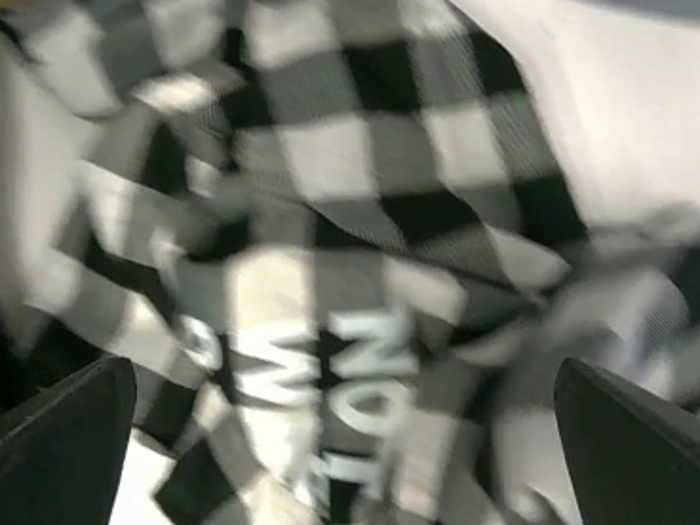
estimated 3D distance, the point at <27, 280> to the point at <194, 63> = 6.3 inches
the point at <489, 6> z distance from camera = 16.7 inches
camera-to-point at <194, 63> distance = 17.0 inches
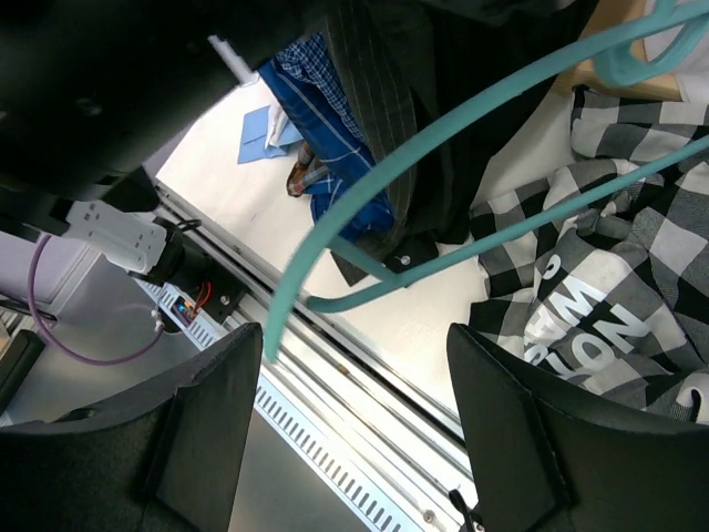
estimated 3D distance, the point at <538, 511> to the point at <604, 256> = 14.4 inches
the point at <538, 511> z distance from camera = 2.9 inches
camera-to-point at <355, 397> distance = 20.8 inches
